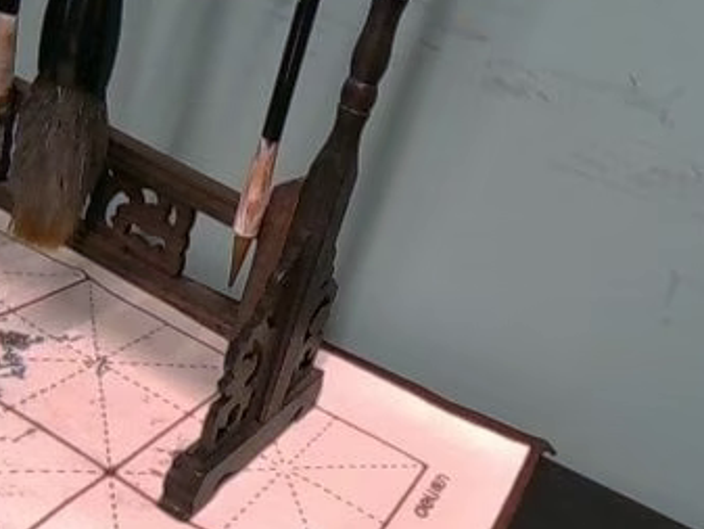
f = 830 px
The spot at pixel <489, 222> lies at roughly 40.5cm from the camera.
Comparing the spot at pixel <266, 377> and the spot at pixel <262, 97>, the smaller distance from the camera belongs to the spot at pixel <266, 377>.
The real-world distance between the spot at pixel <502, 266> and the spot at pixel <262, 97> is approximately 15.2cm.
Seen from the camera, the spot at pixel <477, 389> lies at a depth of 43.1cm.
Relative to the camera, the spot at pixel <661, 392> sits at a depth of 39.2cm.
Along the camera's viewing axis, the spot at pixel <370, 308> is 44.3cm out.
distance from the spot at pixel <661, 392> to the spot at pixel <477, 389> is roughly 9.5cm
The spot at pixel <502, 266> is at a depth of 40.8cm.
